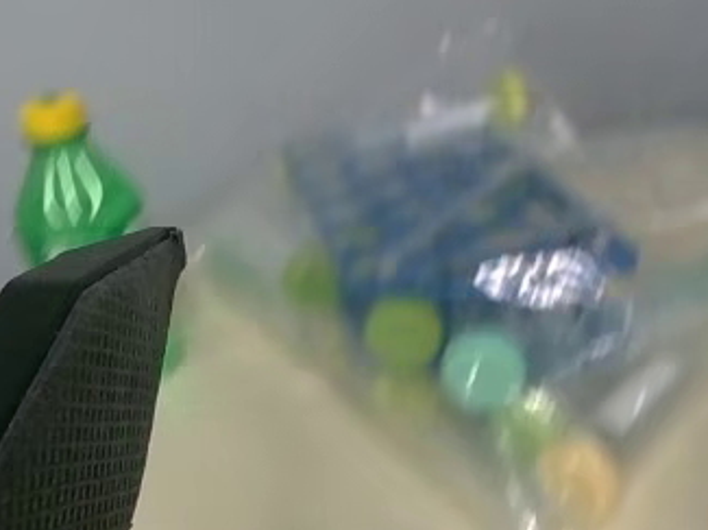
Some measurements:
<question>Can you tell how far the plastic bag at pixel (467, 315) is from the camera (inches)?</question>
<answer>Roughly 14.1 in.</answer>
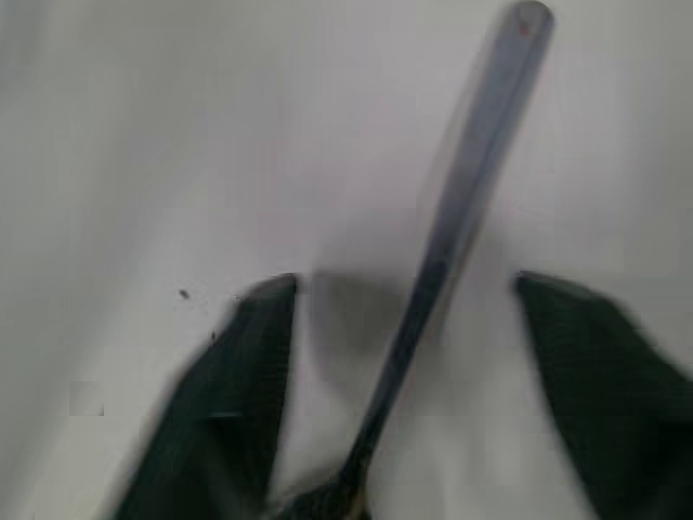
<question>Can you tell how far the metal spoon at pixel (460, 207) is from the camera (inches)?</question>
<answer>Roughly 3.9 in.</answer>
